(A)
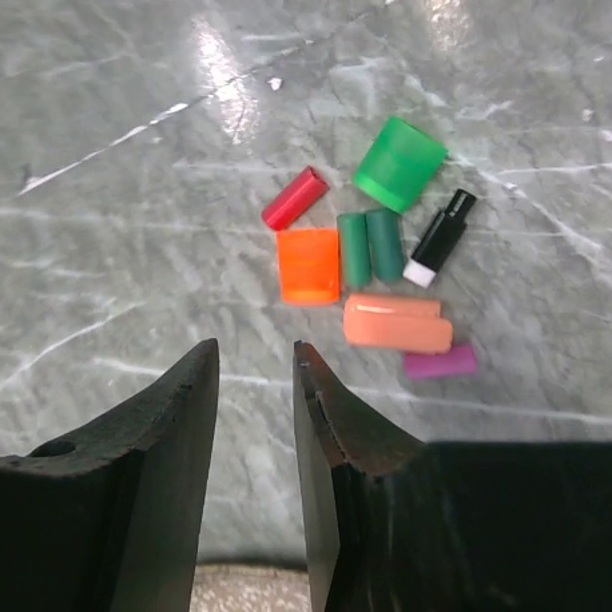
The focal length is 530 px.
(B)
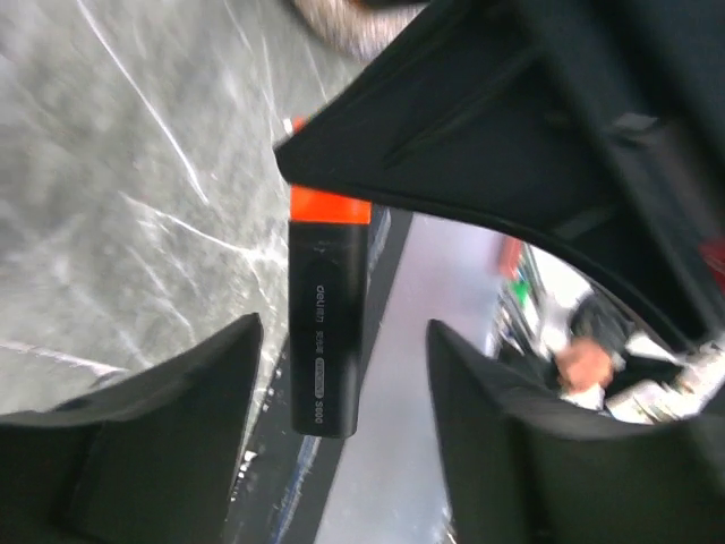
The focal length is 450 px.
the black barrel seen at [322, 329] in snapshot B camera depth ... 14 centimetres
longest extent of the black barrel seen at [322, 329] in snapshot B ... 8 centimetres
